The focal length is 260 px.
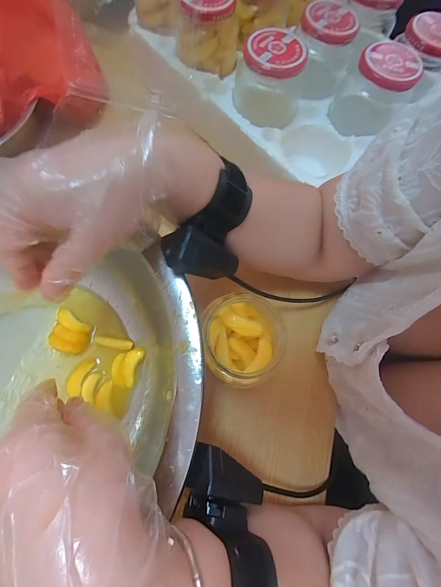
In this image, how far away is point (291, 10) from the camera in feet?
1.18

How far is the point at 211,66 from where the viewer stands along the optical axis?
13.98 inches

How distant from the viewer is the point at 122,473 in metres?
0.14

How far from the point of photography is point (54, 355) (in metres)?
0.30

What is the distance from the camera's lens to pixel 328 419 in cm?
31.2

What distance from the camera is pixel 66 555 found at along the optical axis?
11.0 centimetres

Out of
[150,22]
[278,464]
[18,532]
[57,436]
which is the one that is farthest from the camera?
[150,22]

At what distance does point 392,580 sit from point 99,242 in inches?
11.03

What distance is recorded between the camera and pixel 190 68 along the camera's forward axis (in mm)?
342

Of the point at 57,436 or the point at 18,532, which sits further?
the point at 57,436

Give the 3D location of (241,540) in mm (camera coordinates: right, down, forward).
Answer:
(13, 156, 171)

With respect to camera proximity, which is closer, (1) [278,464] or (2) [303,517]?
(2) [303,517]

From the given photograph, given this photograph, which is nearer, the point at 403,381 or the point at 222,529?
the point at 222,529

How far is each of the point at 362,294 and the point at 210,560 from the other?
0.25 meters

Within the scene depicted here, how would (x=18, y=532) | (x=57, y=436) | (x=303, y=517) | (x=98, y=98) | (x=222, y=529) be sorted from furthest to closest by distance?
(x=98, y=98) → (x=303, y=517) → (x=222, y=529) → (x=57, y=436) → (x=18, y=532)

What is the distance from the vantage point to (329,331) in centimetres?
30.5

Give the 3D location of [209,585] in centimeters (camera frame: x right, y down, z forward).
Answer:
(-0.5, 14.7, 13.6)

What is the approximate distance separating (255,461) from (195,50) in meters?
0.50

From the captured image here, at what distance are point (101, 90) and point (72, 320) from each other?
1.035ft

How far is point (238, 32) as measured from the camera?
0.36 m

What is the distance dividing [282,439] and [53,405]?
24.4cm

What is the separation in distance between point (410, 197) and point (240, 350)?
0.19m

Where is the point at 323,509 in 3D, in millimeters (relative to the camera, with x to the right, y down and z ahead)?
(100, 209, 262)
